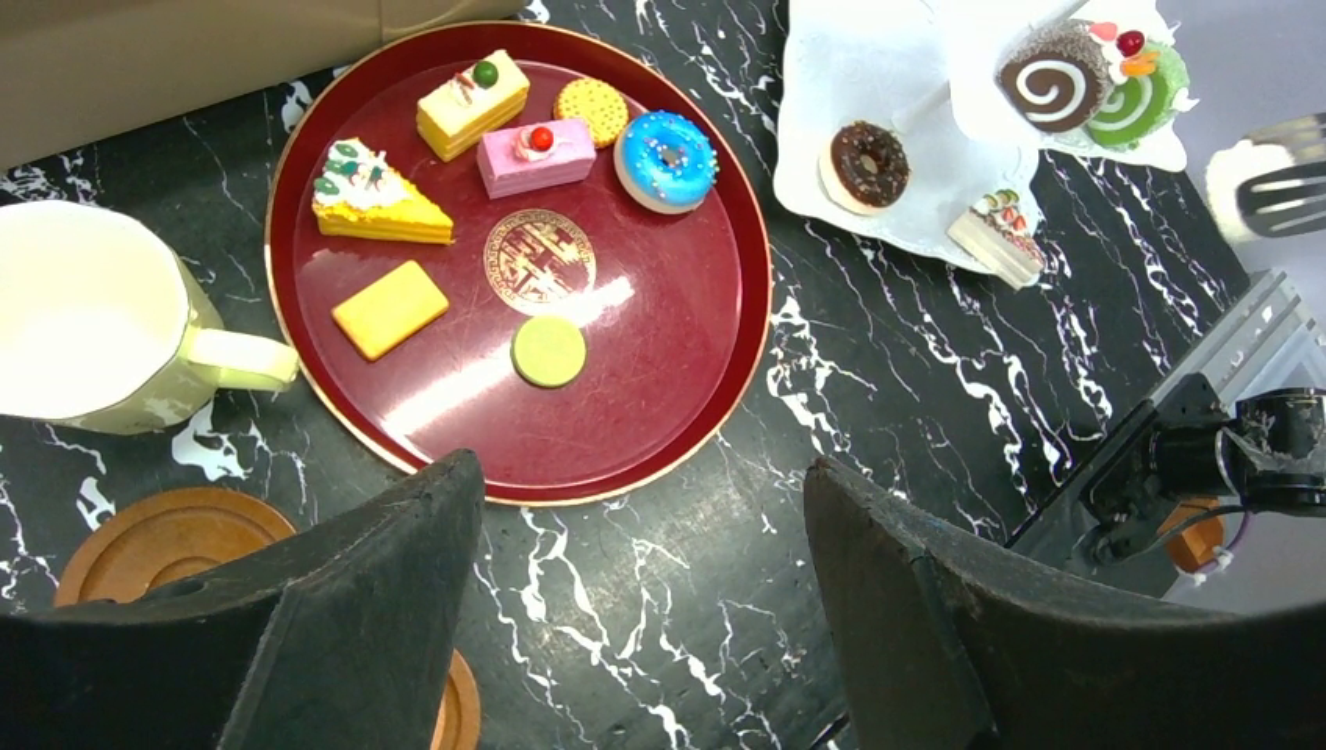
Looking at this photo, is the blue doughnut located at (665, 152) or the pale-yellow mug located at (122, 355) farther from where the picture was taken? the blue doughnut
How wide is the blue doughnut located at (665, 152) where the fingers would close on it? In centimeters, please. 6.6 cm
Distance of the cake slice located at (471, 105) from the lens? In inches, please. 15.3 in
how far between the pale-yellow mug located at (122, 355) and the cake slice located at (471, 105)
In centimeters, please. 22.6 cm
